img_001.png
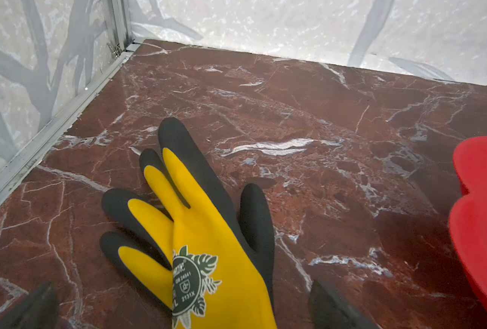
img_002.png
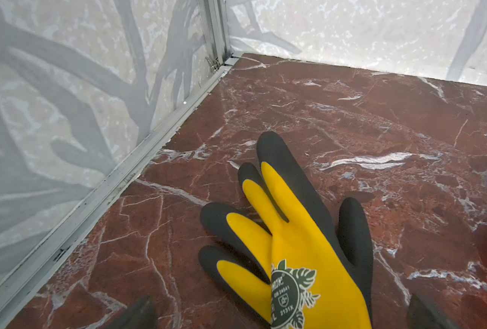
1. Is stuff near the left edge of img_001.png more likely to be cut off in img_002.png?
no
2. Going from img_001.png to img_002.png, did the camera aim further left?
yes
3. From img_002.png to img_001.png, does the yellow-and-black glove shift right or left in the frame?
left
